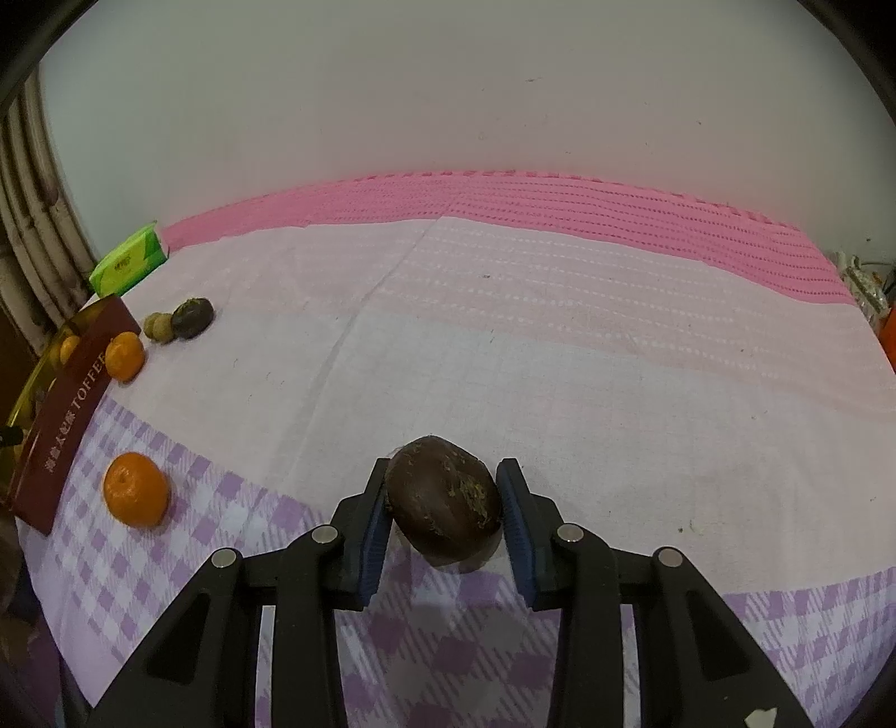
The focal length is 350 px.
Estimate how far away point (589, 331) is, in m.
0.175
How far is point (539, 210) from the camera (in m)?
0.279
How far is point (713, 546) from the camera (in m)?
0.095
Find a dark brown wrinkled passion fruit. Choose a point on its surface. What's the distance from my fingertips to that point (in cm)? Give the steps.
Where the fingertips would meet: at (448, 476), depth ≈ 12.9 cm
Dark brown wrinkled passion fruit: at (444, 496), depth ≈ 9.1 cm
Forward = object depth - fingertip depth = 9.1 - 12.9 = -3.8 cm
Right of the fingertips ≈ -0.2 cm
Down from the fingertips ≈ -0.5 cm
Straight-line distance = √(forward² + right² + down²) = √((-3.8)² + (-0.2)² + (-0.5)²) = 3.8 cm
